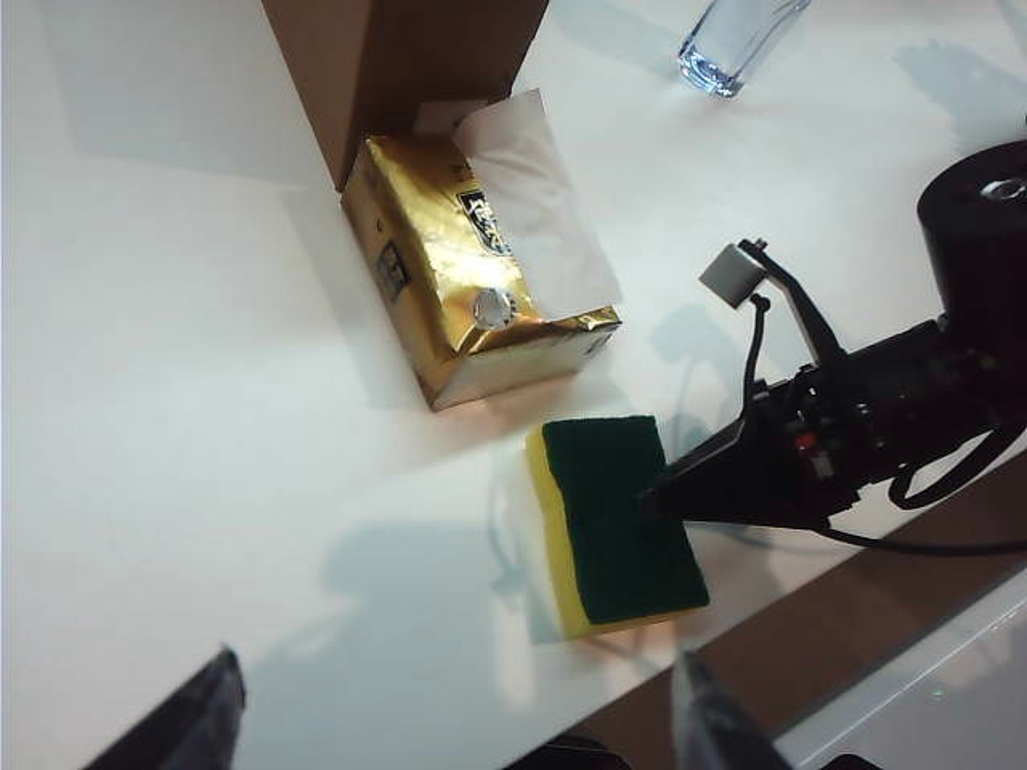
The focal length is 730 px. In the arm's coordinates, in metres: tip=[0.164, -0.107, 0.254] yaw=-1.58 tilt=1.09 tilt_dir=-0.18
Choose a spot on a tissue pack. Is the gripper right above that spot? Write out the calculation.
Tissue pack: at (477, 271)
Where the gripper would land: below the picture
Error right in the picture: about 0.036 m
Error up in the picture: about 0.216 m
Picture right, in the arm's axes = (cos(yaw), sin(yaw)) = (cos(-1.58), sin(-1.58)) = (-0.009, -1.000)
Picture up, in the arm's axes = (-sin(yaw), cos(yaw)) = (1.000, -0.009)
Move = error right * picture right + error up * picture up = 0.036 * (-0.009, -1.000) + 0.216 * (1.000, -0.009) = (0.216, -0.038) m
Goal = tip + move = (0.164, -0.107) + (0.216, -0.038) = (0.380, -0.145) m
Length of the move = sqrt(0.216^2 + (-0.038)^2) = 0.219 m
Lined up (within 0.02 m)? 0.219 >= 0.02, so no
